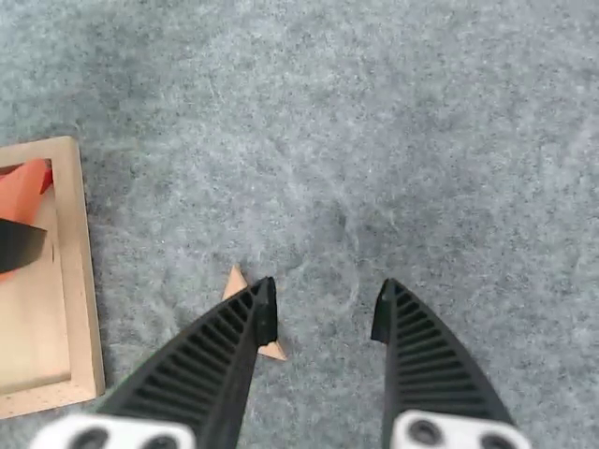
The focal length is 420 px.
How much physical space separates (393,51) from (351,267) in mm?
119

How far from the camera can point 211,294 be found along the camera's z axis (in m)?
0.197

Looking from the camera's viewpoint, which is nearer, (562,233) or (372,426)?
(372,426)

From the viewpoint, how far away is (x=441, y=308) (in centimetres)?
19.9

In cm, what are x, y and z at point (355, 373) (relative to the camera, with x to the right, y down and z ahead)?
(2.1, 6.7, 19.1)

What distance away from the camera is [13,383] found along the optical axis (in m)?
0.185

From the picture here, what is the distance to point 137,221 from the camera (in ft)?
0.668

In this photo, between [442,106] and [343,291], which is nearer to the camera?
[343,291]

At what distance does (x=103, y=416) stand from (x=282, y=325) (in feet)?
0.403

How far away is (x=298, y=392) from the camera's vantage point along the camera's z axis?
18.7 cm

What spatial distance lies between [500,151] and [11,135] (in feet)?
0.807

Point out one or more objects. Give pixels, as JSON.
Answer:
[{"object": "small tan triangle", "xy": [235, 283]}]

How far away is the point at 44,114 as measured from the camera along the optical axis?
214mm

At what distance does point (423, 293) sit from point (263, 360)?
3.17 inches

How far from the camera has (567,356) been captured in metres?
0.196

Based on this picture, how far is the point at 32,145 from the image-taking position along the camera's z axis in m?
0.200

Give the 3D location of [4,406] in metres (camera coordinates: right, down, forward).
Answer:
(-0.128, 0.076, 0.176)
